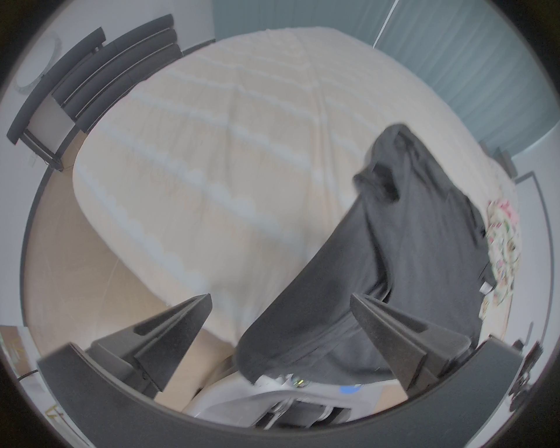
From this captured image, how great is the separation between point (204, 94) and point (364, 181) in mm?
253

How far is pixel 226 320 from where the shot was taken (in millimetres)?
112

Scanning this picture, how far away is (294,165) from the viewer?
151 mm

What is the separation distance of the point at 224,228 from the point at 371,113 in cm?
29.3

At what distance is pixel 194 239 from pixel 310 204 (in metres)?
0.111

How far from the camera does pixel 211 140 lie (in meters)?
0.147

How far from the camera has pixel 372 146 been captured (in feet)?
0.565

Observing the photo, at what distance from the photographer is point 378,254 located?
0.137 m

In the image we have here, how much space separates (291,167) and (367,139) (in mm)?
132

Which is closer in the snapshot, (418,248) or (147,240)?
(147,240)

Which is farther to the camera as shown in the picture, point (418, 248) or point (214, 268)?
point (418, 248)

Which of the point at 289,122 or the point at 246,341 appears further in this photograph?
the point at 289,122

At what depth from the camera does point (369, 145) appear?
6.93 inches

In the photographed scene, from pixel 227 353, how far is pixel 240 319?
0.137 feet

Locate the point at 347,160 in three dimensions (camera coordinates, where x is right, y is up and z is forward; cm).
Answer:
(8.2, 7.5, 16.3)

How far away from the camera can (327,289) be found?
116 mm

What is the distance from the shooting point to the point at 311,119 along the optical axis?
172 millimetres

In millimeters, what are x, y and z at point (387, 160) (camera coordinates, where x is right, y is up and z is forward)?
(144, 83, 165)

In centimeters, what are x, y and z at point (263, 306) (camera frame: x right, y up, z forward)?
(-1.3, -7.0, 11.8)

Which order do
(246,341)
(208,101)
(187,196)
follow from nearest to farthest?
(246,341) < (187,196) < (208,101)

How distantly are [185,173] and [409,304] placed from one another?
0.285m

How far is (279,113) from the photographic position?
0.556 feet

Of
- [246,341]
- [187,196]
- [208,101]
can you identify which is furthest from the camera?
[208,101]
